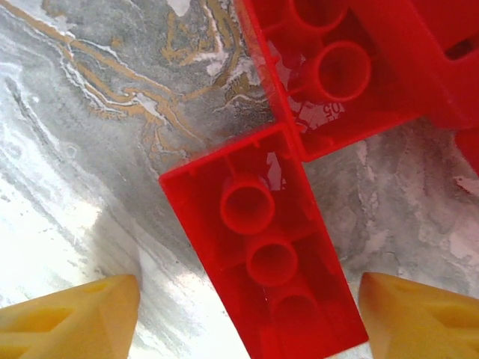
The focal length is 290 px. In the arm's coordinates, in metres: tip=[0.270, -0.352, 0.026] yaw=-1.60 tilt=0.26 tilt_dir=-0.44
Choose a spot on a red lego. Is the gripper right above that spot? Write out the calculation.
Red lego: pixel (352, 69)
Where the gripper would land: (247, 290)
Error right in the image ≈ 0.023 m
Error up in the image ≈ 0.064 m
Image right, in the arm's axes = (cos(yaw), sin(yaw)) = (cos(-1.60), sin(-1.60)) = (-0.029, -1.000)
Image up, in the arm's axes = (-sin(yaw), cos(yaw)) = (1.000, -0.029)
Move = error right * image right + error up * image up = 0.023 * (-0.029, -1.000) + 0.064 * (1.000, -0.029) = (0.063, -0.025) m
New position = tip + move = (0.270, -0.352) + (0.063, -0.025) = (0.333, -0.377) m
Distance to move = sqrt(0.063^2 + (-0.025)^2) = 0.068 m
Lined up (within 0.02 m)? 0.068 >= 0.02, so no
